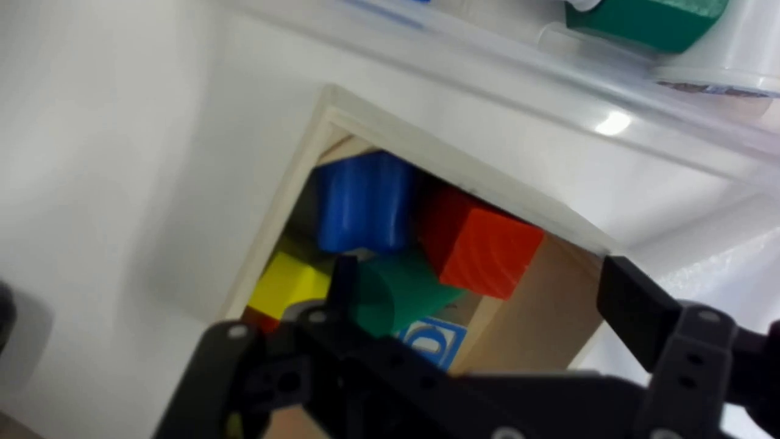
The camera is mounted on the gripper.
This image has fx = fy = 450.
With the gripper opened to 1.1 cm, will the red-orange block located at <480, 244> fit between the fingers? Return JSON. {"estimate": false}
How long is the red-orange block located at <480, 244>, as best you can tell? I need it in cm. Return JSON. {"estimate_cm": 3.9}
Camera-to-red-orange block located at <480, 244> range? I need it in cm. Return JSON. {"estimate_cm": 13.5}
